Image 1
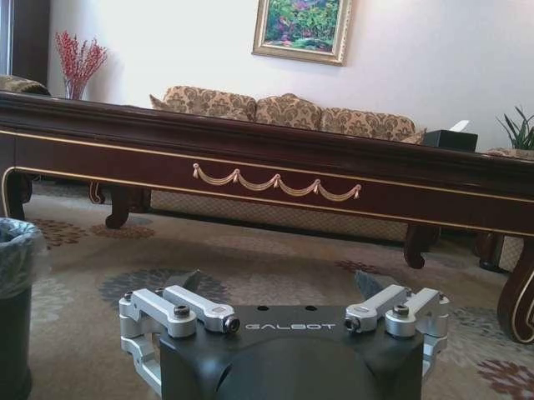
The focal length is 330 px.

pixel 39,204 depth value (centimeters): 188.9
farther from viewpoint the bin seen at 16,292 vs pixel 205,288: pixel 205,288
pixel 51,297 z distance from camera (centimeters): 83.6
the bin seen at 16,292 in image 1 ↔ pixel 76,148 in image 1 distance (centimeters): 54.8
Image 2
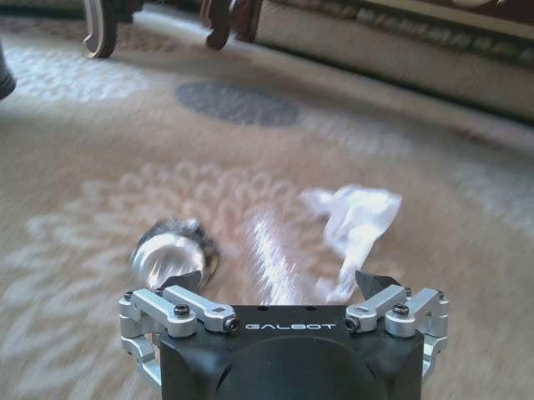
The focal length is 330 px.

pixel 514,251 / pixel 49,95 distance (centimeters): 92.8
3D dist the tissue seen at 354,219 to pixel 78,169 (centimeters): 40.3
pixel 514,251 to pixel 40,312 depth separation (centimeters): 25.9
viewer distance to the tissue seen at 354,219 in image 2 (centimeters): 45.4
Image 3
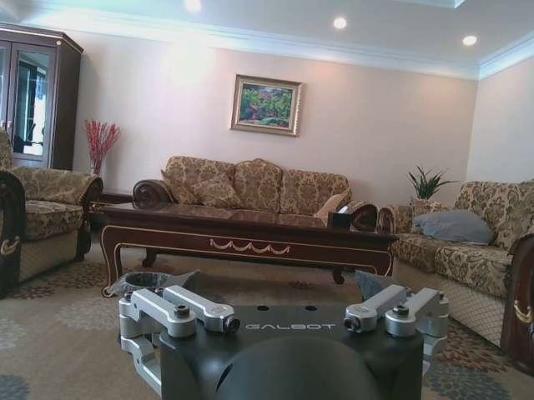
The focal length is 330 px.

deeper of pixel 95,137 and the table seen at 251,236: pixel 95,137
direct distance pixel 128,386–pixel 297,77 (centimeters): 359.3
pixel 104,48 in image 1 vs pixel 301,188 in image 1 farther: pixel 104,48 in image 1
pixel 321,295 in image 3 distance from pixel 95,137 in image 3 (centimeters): 292.8
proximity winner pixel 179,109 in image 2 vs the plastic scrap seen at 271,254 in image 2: plastic scrap seen at 271,254 in image 2
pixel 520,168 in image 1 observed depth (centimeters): 83.5
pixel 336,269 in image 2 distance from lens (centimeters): 40.8
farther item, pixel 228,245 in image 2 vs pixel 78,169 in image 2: pixel 78,169 in image 2
